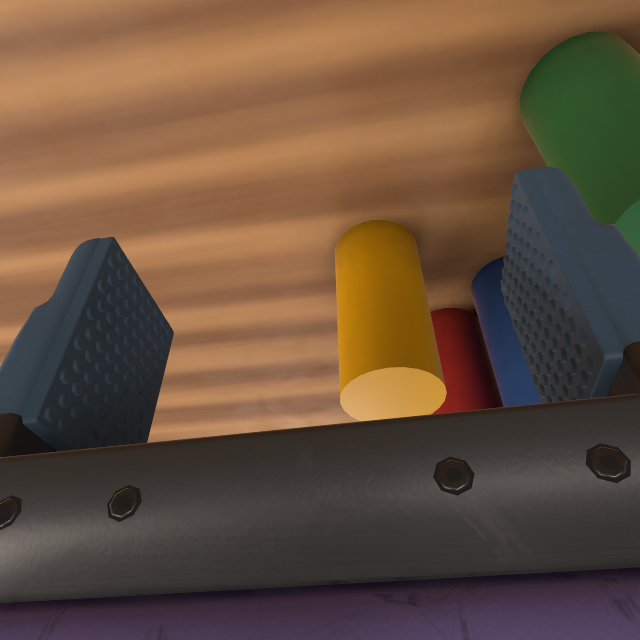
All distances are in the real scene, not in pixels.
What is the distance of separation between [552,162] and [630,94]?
0.03 metres

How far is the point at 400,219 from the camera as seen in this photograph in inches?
10.81

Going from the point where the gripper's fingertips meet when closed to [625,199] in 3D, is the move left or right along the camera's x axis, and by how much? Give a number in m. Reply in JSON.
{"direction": "right", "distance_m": 0.093}

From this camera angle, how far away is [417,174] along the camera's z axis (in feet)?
0.83

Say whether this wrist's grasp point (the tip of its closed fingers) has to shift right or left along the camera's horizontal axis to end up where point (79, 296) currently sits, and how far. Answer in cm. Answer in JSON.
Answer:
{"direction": "left", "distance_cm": 5.2}

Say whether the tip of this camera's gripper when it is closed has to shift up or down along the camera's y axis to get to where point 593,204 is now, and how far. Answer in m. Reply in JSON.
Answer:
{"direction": "up", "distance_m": 0.023}

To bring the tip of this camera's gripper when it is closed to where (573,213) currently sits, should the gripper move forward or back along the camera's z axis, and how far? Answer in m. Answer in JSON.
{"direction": "back", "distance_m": 0.034}

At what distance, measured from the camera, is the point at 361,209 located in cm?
27.0

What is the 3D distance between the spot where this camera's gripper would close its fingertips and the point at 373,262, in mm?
126

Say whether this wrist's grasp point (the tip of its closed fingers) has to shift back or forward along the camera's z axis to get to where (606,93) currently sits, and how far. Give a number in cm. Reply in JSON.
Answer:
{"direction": "forward", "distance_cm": 4.5}

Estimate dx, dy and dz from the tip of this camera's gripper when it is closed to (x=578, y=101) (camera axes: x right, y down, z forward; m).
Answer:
(0.095, -0.065, 0.053)

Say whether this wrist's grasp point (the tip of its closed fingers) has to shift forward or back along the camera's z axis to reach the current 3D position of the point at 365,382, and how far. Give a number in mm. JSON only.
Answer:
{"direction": "forward", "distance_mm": 86}

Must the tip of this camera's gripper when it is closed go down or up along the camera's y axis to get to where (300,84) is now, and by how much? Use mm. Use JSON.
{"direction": "up", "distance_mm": 89}

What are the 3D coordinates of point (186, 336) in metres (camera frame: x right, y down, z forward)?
(-0.093, 0.012, 0.349)

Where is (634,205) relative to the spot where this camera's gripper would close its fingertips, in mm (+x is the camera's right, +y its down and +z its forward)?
(94, -19, 18)

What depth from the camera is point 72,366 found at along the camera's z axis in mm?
101

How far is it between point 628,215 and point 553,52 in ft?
0.32

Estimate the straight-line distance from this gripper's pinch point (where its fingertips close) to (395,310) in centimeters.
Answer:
10.6

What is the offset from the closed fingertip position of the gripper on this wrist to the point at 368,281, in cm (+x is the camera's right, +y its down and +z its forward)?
(2.4, -0.4, 11.4)

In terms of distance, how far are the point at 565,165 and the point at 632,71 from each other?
0.128ft
